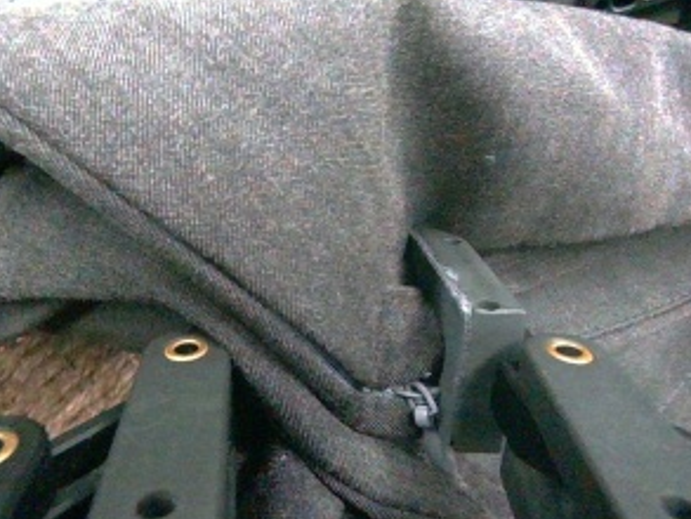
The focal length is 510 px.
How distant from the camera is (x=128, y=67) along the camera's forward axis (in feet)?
0.234

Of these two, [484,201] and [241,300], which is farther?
[484,201]

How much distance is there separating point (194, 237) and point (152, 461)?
0.105 ft

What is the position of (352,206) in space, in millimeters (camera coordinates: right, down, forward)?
(1, -9, 87)

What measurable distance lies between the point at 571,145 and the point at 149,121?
7.5 cm

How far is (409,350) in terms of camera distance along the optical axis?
0.288 feet

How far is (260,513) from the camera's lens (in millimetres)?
74

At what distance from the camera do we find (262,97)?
3.06 inches

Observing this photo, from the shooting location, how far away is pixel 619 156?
10.6 centimetres

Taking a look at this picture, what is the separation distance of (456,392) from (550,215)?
1.68 inches

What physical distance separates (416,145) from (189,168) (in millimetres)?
41

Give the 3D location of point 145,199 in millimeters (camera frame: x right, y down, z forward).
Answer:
(-29, -9, 71)

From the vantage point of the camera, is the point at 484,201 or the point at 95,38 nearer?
the point at 95,38

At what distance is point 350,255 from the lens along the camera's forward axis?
8.7 cm

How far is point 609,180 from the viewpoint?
0.344 feet

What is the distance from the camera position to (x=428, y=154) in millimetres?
94

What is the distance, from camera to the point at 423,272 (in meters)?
0.093

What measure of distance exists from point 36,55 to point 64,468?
0.056 m

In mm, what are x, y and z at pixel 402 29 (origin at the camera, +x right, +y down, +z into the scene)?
(9, -38, 84)

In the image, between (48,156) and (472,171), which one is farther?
(472,171)

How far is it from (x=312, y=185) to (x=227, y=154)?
0.57 inches
